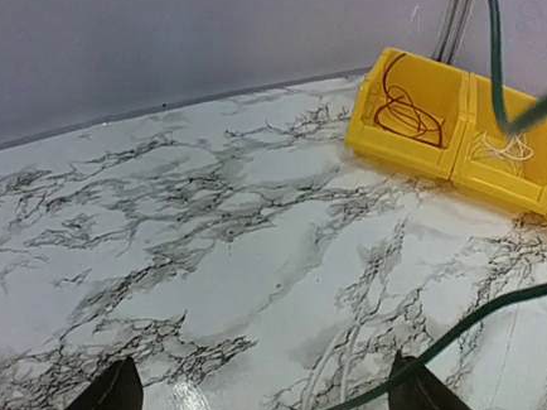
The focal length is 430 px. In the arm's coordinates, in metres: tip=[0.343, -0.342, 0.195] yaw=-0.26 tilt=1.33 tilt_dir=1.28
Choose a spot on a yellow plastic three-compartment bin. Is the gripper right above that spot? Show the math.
Yellow plastic three-compartment bin: at (526, 184)
Spot straight below the gripper: below the image
Offset right in the image ≈ 0.294 m
Offset up in the image ≈ 0.251 m
Image right, in the arm's axes = (cos(yaw), sin(yaw)) = (cos(-0.26), sin(-0.26)) = (0.966, -0.257)
Image up, in the arm's axes = (-sin(yaw), cos(yaw)) = (0.257, 0.966)
Move = offset right * image right + offset up * image up = 0.294 * (0.966, -0.257) + 0.251 * (0.257, 0.966) = (0.349, 0.167) m
Goal = tip + move = (0.343, -0.342) + (0.349, 0.167) = (0.692, -0.175) m
Length of the move = sqrt(0.349^2 + 0.167^2) = 0.387 m
Lined up (within 0.02 m)? 0.387 >= 0.02, so no
